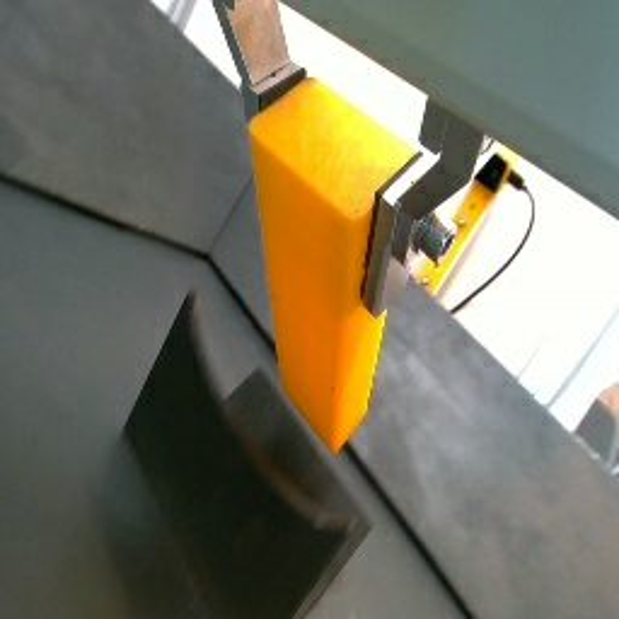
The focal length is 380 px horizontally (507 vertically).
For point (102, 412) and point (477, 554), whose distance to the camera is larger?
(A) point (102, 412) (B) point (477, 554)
B
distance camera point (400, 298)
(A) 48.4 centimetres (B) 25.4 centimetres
A
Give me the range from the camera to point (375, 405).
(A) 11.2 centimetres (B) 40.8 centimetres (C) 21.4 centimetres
B
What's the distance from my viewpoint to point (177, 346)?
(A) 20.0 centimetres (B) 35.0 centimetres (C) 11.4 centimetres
A
